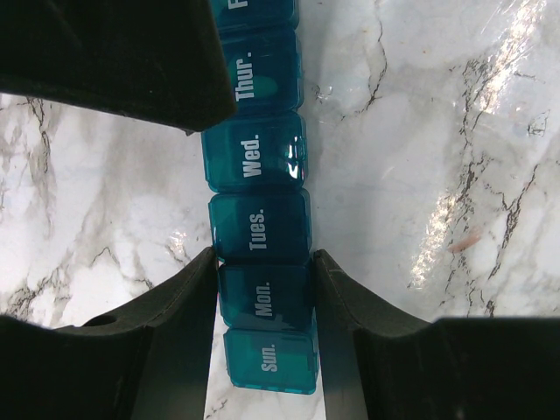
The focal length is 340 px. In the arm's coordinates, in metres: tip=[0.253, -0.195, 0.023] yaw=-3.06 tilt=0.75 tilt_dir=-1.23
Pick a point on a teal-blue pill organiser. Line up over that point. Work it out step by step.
Teal-blue pill organiser: pixel (260, 227)
Going straight down, the gripper lands at: (267, 257)
Offset right in the picture ≈ 0.001 m
Offset up in the picture ≈ 0.016 m
Picture right, in the arm's axes = (cos(yaw), sin(yaw)) = (cos(-3.06), sin(-3.06)) = (-0.997, -0.082)
Picture up, in the arm's axes = (-sin(yaw), cos(yaw)) = (0.082, -0.997)
Move = offset right × picture right + offset up × picture up = 0.001 × (-0.997, -0.082) + 0.016 × (0.082, -0.997) = (0.000, -0.016) m
Goal = tip + move = (0.253, -0.195) + (0.000, -0.016) = (0.253, -0.211) m
Distance to move = √(0.000² + (-0.016)²) = 0.016 m
Already lined up (within 0.02 m)? 0.016 < 0.02, so yes
